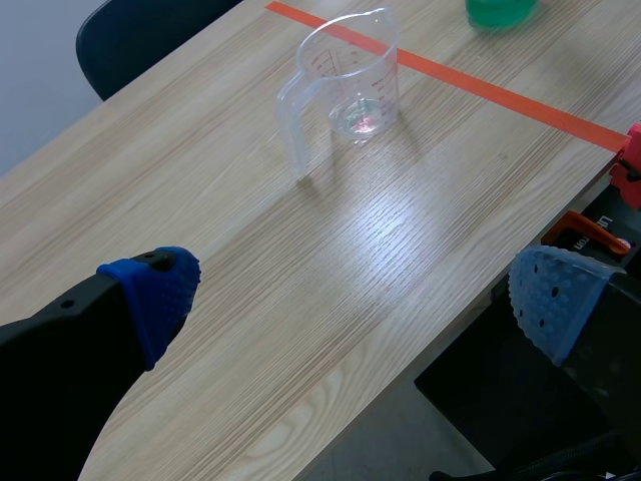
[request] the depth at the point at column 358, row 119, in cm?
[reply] The camera is 37.2 cm from the point at column 358, row 119.
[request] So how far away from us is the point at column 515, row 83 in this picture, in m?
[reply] 0.380 m or so.
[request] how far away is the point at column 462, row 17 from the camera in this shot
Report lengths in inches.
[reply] Its depth is about 17.9 in.
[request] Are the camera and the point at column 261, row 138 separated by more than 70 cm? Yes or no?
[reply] no
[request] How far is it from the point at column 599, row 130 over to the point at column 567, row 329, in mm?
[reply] ~319 mm
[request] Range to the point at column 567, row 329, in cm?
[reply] That's 8.8 cm.
